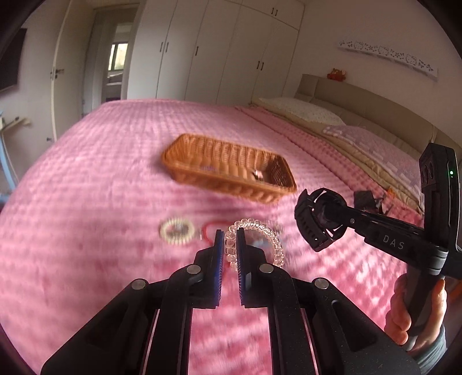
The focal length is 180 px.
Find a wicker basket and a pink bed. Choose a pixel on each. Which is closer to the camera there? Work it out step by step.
Wicker basket: pixel (228, 168), depth ≈ 45.6 cm
Pink bed: pixel (86, 178), depth ≈ 29.9 cm
Comparison: 29.9 < 45.6
Closer: pink bed
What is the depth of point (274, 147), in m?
0.74
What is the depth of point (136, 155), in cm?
42.3
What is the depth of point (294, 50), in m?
1.84
